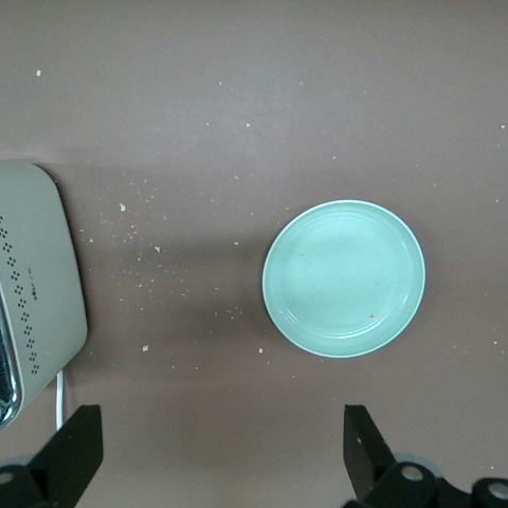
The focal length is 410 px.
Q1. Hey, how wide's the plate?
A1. 19.9 centimeters

